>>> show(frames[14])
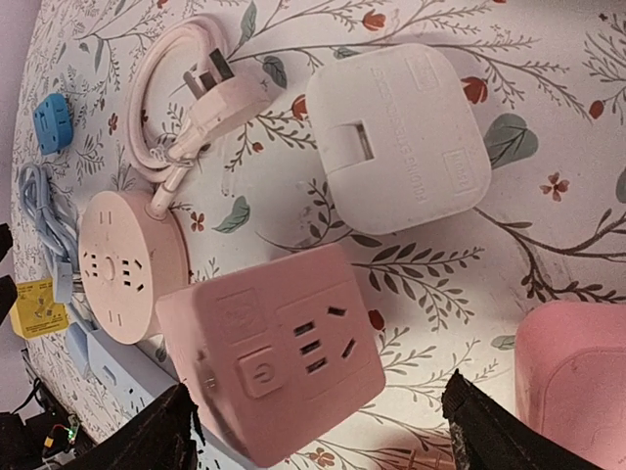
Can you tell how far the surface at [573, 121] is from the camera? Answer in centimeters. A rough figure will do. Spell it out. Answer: ten centimetres
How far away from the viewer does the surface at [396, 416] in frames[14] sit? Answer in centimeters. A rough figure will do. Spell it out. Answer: fourteen centimetres
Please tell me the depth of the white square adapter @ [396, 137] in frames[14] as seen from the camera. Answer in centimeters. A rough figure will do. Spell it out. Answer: eleven centimetres
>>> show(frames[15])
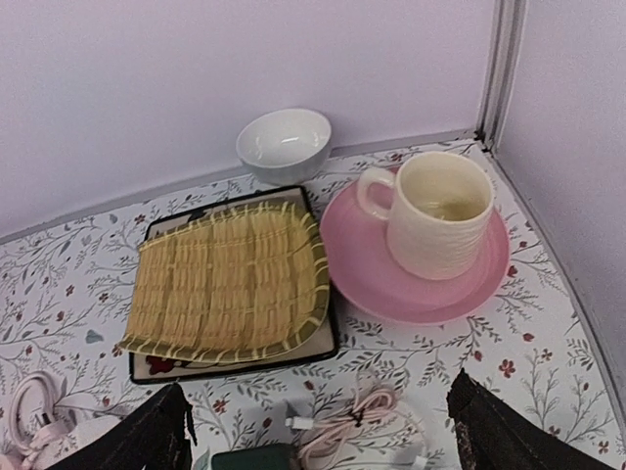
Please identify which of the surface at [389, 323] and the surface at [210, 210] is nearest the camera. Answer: the surface at [389, 323]
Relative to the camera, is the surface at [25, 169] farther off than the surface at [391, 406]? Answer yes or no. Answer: yes
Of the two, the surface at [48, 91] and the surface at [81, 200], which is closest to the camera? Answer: the surface at [48, 91]
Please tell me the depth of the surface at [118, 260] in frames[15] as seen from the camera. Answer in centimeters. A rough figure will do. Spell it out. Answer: thirty-nine centimetres
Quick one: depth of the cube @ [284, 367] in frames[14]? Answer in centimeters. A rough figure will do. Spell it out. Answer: ten centimetres
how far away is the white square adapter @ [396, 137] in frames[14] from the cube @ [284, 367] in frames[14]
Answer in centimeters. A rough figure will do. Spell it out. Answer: eight centimetres
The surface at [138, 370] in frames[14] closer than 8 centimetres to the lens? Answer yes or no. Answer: no
